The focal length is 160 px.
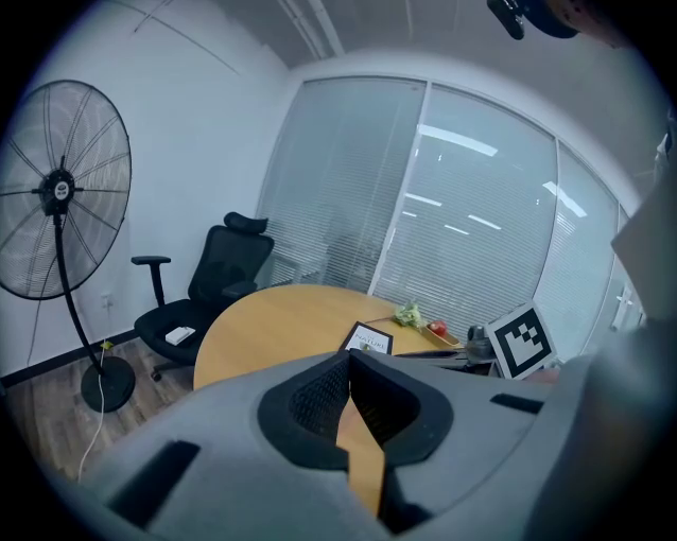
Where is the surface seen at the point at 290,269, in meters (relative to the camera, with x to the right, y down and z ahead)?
(-0.362, -0.004, 1.176)

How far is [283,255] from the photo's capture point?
3.853 feet

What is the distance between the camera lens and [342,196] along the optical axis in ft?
3.212

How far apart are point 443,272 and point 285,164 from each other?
52.10 inches

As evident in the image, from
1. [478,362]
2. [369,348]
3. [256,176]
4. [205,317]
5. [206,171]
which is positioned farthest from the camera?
[256,176]

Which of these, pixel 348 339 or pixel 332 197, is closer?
pixel 348 339

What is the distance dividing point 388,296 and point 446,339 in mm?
418

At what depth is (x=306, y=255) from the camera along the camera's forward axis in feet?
3.659

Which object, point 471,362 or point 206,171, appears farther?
point 206,171

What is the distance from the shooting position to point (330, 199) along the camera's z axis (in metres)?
1.006

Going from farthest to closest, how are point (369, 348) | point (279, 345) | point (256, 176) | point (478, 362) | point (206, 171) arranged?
point (256, 176)
point (206, 171)
point (369, 348)
point (279, 345)
point (478, 362)

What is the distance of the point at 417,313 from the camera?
0.694 metres

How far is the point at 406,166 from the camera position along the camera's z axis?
32.30 inches

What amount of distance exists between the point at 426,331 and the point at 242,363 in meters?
0.679

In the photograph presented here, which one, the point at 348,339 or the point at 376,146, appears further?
the point at 376,146

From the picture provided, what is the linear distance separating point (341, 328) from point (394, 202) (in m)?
0.771

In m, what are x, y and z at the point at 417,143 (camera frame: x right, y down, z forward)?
(0.484, -0.785, 0.774)

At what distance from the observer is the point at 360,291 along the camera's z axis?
3.349 ft

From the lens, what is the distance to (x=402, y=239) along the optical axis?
88.7 centimetres

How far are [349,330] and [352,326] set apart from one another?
3.5cm

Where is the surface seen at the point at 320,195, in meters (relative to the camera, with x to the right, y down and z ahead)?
(-0.119, -0.506, 1.022)

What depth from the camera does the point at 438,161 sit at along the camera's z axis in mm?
752

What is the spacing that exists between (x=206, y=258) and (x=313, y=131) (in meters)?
1.189
